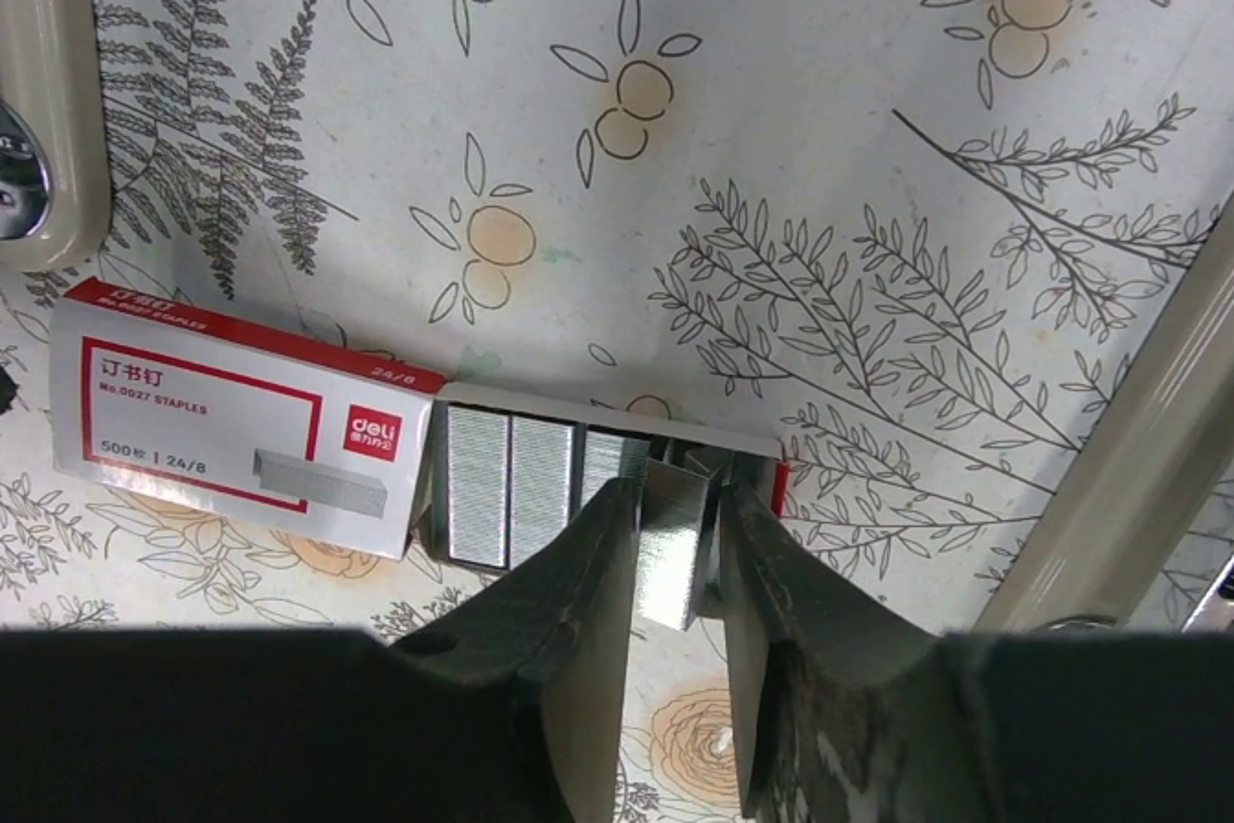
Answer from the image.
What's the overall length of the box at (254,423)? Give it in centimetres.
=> ~6.8 centimeters.
